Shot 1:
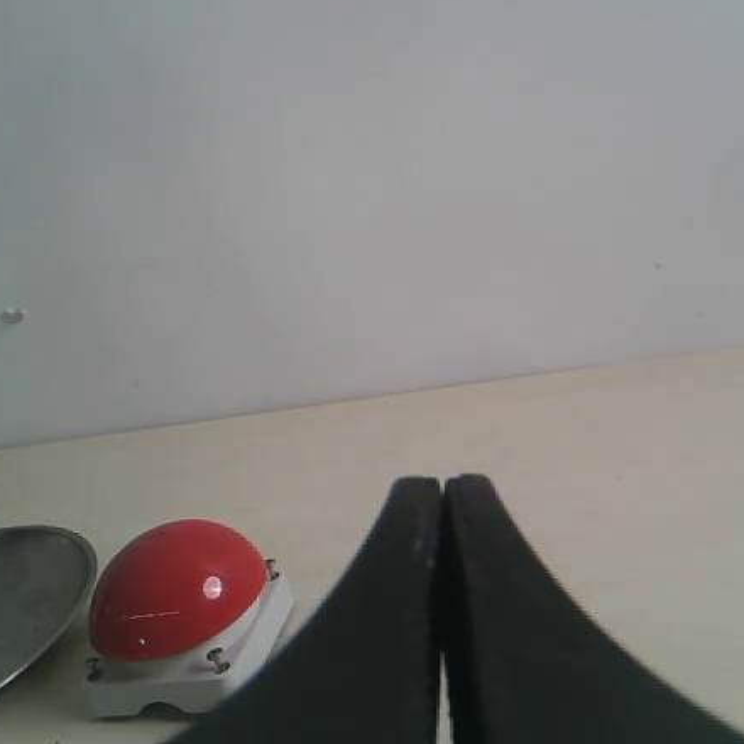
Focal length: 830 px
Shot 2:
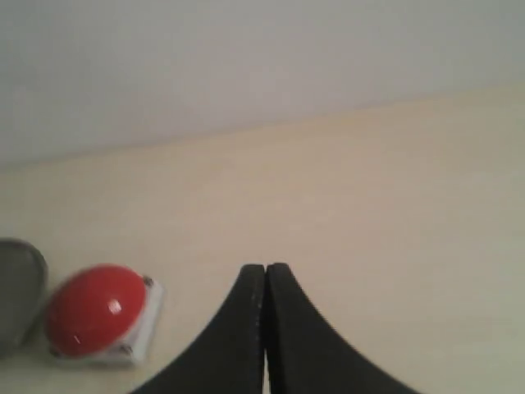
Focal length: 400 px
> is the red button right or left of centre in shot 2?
Left.
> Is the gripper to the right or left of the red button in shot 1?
Right.
